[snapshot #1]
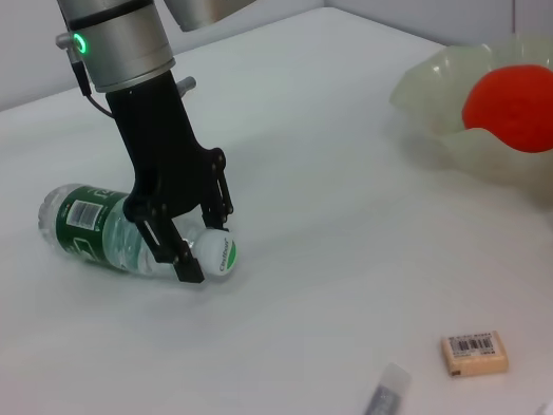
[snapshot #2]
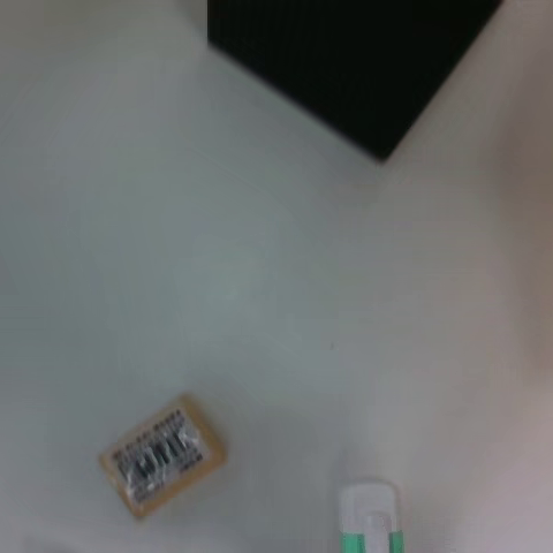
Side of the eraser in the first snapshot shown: right.
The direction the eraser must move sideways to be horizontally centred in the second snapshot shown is right.
